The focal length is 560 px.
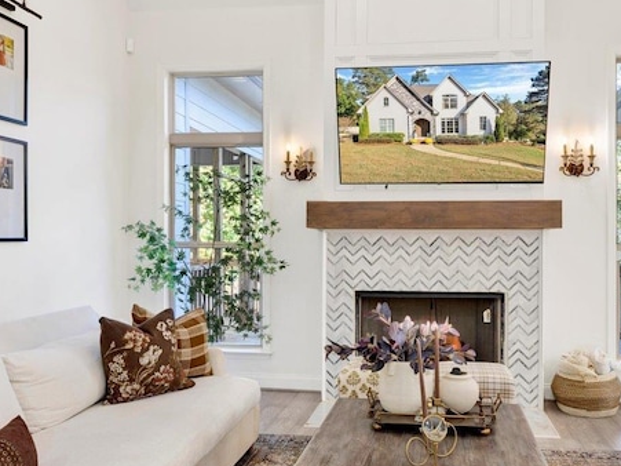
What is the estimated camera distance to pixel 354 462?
199 centimetres

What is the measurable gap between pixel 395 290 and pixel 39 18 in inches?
122

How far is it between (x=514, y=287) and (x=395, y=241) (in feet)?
3.19

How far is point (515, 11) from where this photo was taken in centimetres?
396

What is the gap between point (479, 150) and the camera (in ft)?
13.2

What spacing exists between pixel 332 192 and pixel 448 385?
2.28 m

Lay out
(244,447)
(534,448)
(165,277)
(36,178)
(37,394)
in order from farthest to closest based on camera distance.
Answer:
(165,277) → (36,178) → (244,447) → (37,394) → (534,448)

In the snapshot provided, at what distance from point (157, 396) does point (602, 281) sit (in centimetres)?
337

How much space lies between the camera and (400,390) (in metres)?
2.34

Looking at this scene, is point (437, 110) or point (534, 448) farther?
point (437, 110)

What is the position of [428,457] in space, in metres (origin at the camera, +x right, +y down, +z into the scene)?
(0.43, 0.80, 2.00)

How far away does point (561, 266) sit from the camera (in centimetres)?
432

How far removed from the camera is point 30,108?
3.71 m

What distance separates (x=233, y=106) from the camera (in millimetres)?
5007

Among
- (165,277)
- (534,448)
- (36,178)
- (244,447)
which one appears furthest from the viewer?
(165,277)

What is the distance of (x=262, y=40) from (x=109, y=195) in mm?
1783

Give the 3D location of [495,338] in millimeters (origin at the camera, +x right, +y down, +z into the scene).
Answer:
(1460, 833, 4362)

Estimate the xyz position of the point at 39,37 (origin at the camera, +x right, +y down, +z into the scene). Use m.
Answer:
(-1.75, -1.26, 3.80)

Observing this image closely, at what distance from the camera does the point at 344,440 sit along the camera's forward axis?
2.20 metres

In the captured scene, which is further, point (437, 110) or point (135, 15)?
point (135, 15)

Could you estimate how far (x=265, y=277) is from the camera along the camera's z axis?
4.76 m

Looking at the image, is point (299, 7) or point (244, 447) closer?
point (244, 447)

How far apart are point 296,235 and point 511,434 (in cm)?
274
